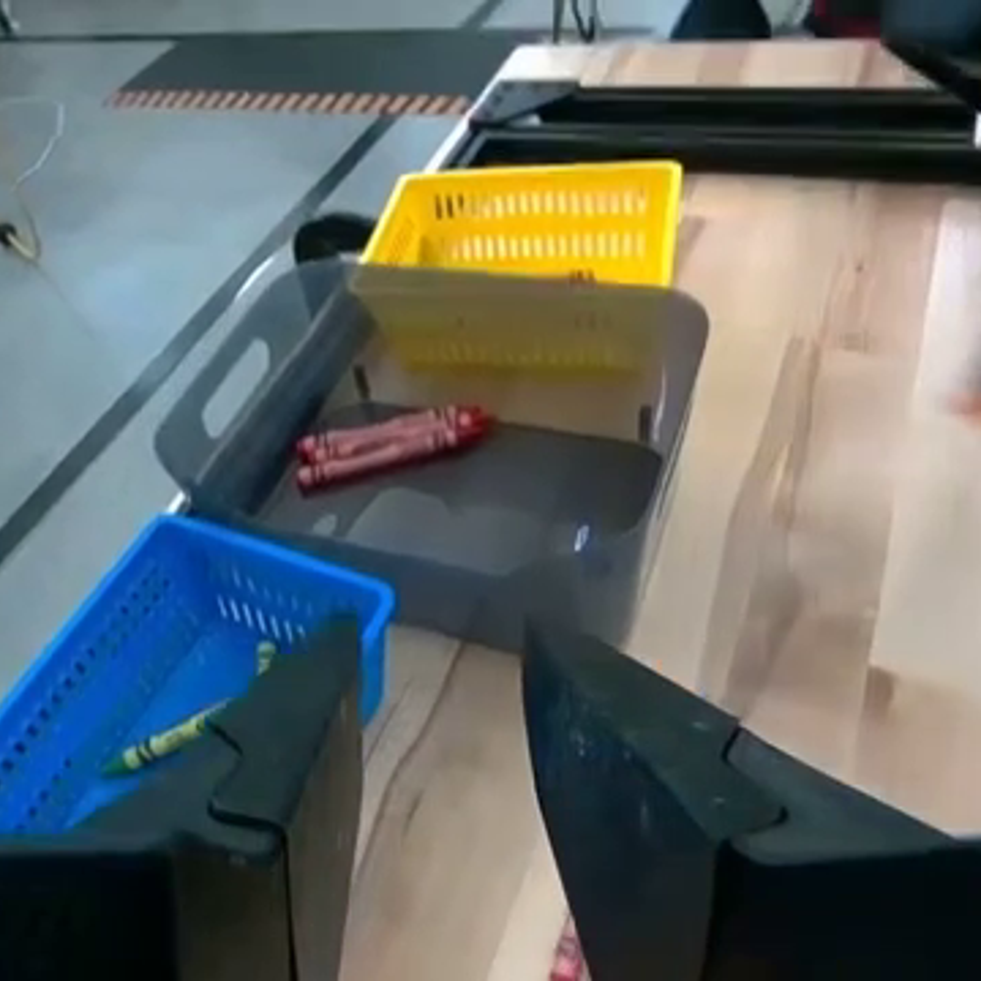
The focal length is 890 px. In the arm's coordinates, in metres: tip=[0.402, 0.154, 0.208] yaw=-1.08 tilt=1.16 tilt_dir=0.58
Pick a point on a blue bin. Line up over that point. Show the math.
Blue bin: pixel (208, 589)
Where the gripper would land: below the picture
Gap right in the picture ≈ -0.115 m
Gap up in the picture ≈ 0.175 m
Picture right, in the arm's axes = (cos(yaw), sin(yaw)) = (cos(-1.08), sin(-1.08)) = (0.471, -0.882)
Picture up, in the arm's axes = (-sin(yaw), cos(yaw)) = (0.882, 0.471)
Move = gap right · picture right + gap up · picture up = -0.115 · (0.471, -0.882) + 0.175 · (0.882, 0.471) = (0.100, 0.184) m
Target = tip + move = (0.402, 0.154) + (0.100, 0.184) = (0.502, 0.338) m
Length of the move = √(0.100² + 0.184²) = 0.209 m
Lined up before the move (within 0.02 m)? 0.209 ≥ 0.02, so no
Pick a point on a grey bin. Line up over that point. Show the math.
Grey bin: pixel (505, 530)
Where the gripper would land: below the picture
Gap right in the picture ≈ 0.010 m
Gap up in the picture ≈ 0.205 m
Picture right, in the arm's axes = (cos(yaw), sin(yaw)) = (cos(-1.08), sin(-1.08)) = (0.471, -0.882)
Picture up, in the arm's axes = (-sin(yaw), cos(yaw)) = (0.882, 0.471)
Move = gap right · picture right + gap up · picture up = 0.010 · (0.471, -0.882) + 0.205 · (0.882, 0.471) = (0.186, 0.088) m
Target = tip + move = (0.402, 0.154) + (0.186, 0.088) = (0.588, 0.242) m
Length of the move = √(0.186² + 0.088²) = 0.206 m
Lined up before the move (within 0.02 m)? 0.206 ≥ 0.02, so no
